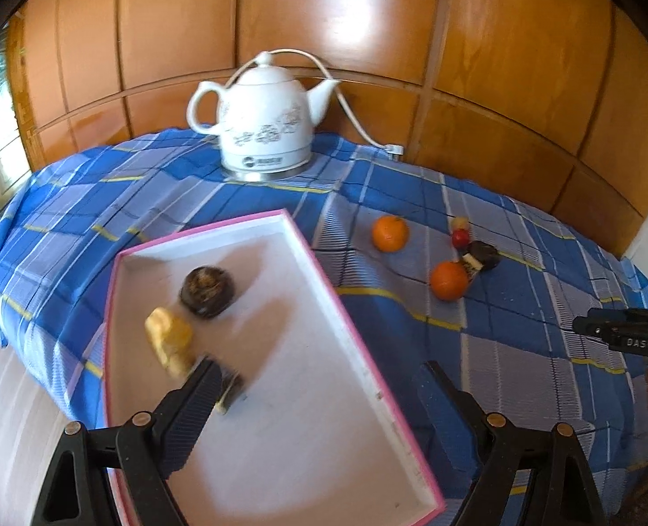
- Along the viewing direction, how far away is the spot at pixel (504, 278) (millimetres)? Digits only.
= 289
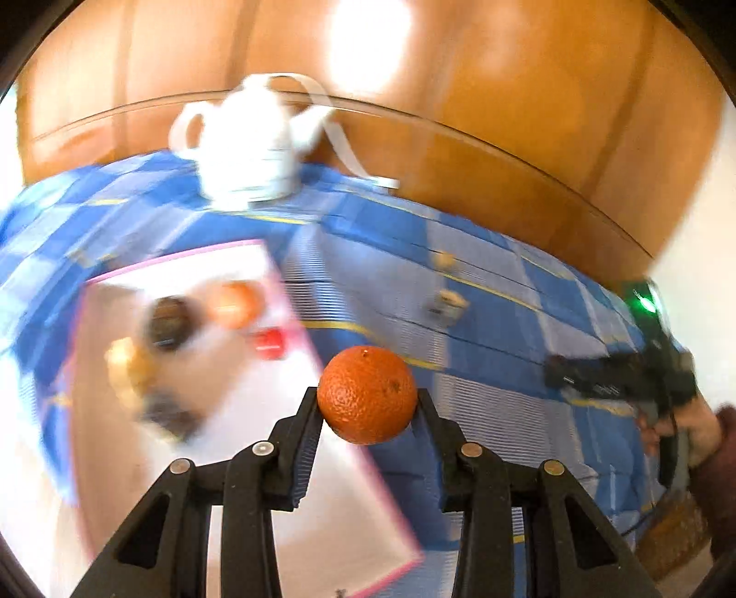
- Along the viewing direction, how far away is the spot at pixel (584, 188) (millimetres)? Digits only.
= 423
